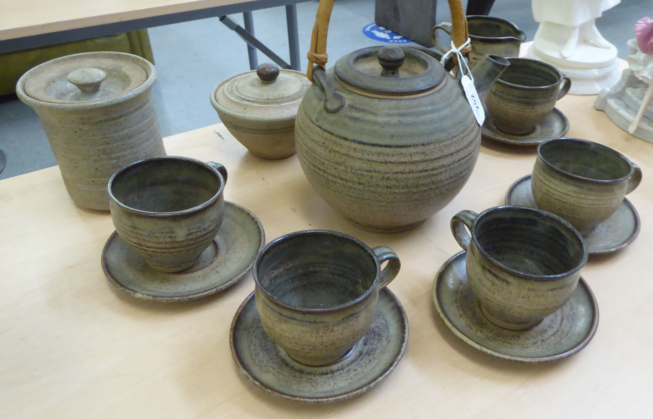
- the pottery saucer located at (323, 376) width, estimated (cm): 13.6
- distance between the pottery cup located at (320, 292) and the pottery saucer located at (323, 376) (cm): 8.3
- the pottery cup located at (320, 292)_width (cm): 10.7
